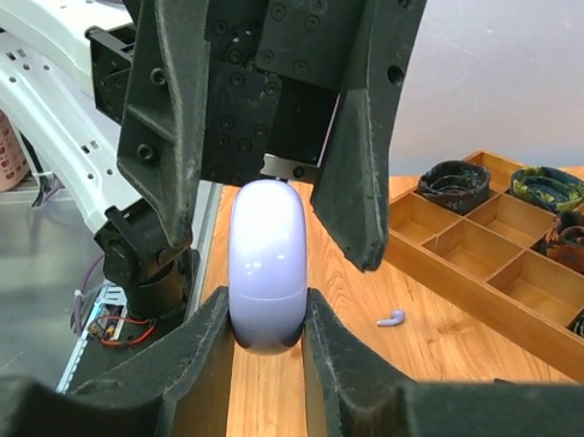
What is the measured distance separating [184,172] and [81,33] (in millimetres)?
245

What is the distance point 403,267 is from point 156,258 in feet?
0.969

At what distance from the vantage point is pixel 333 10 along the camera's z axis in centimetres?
18.9

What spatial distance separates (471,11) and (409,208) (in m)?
0.287

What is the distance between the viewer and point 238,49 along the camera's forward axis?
0.188 metres

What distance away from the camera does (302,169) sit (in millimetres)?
217

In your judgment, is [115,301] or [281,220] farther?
[115,301]

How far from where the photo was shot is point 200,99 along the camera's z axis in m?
0.145

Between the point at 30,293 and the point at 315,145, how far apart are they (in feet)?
1.705

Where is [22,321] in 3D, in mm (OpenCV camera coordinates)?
(-321, 122, 545)

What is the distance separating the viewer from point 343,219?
171 millimetres

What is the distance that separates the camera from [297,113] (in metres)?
0.205

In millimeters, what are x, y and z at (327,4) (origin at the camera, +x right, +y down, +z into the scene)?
(14, -84, 187)

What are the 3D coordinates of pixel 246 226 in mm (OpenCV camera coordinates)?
(-11, 2, 117)

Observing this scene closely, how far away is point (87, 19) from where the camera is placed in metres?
0.327

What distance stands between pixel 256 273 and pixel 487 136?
0.740 m

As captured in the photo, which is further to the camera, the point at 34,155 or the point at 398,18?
the point at 34,155

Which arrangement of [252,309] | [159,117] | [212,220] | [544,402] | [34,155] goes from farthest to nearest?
1. [34,155]
2. [212,220]
3. [159,117]
4. [252,309]
5. [544,402]

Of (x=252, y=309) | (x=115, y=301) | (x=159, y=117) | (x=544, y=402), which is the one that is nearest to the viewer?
(x=544, y=402)

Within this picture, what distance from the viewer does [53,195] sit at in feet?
2.550

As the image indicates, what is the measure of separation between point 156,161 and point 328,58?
8.2 centimetres

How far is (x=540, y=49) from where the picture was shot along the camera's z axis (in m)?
0.683

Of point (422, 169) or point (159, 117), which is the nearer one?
point (159, 117)
